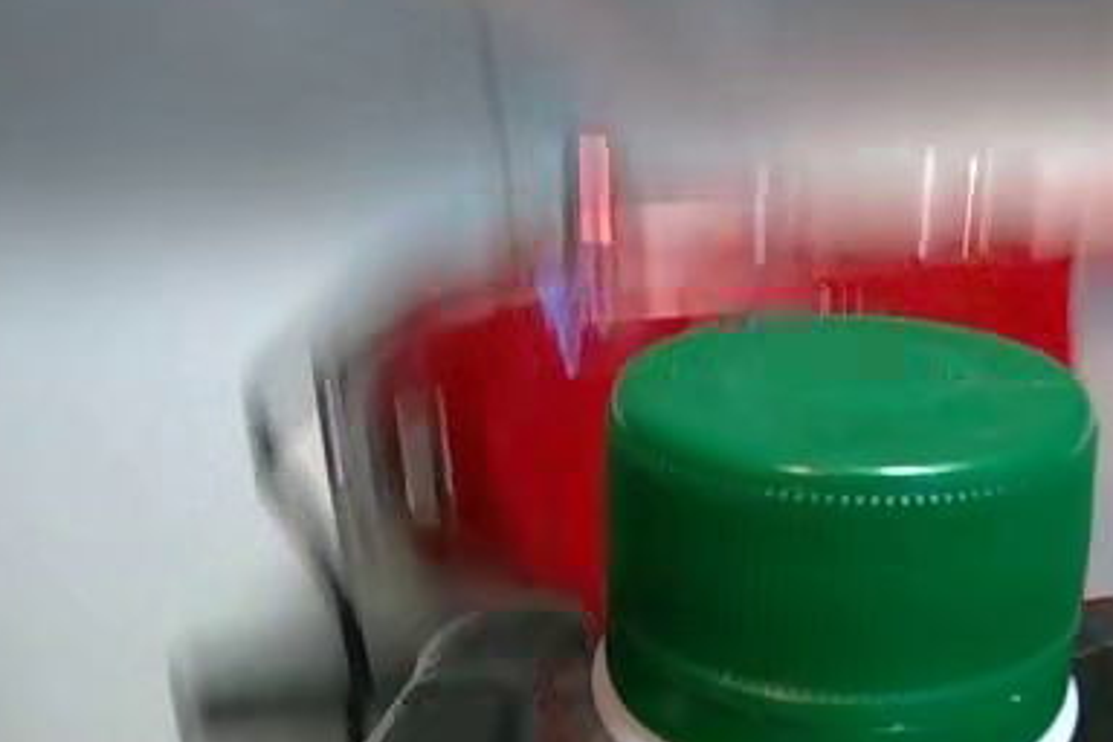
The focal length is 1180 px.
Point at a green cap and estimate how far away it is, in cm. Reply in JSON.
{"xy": [841, 549], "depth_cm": 6.2}
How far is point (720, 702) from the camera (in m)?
0.068
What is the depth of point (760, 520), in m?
0.062
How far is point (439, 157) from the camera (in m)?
0.476
